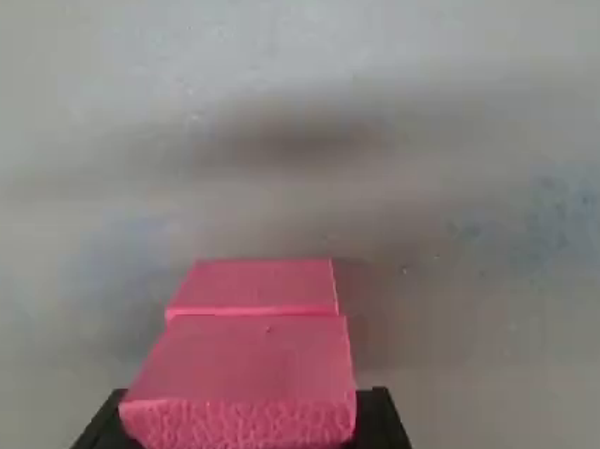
Query: how much further back is pixel [485, 358] compared to the red block at [248, 416]
Round it. Reply in plain English.
Result: The distance from the camera to pixel [485, 358] minus the distance to the red block at [248, 416] comes out to 14cm.
Query: From the camera, how far is pixel [572, 62]? Round it. Reply in plain English.
Result: Relative to the camera, pixel [572, 62] sits at a depth of 23cm.
Query: what is distance of pixel [559, 202] to the camera
Round it. Reply in plain English.
Result: Seen from the camera, pixel [559, 202] lies at a depth of 24cm.
Query: Can you estimate how far pixel [572, 62] is from the red block at [248, 416]? Round it. Reply in plain English.
Result: The distance separating the red block at [248, 416] and pixel [572, 62] is roughly 20cm.
Query: How far is pixel [510, 409] from where the picture was taken? Round it. Reply in plain English.
Result: Along the camera's viewing axis, pixel [510, 409] is 27cm out.
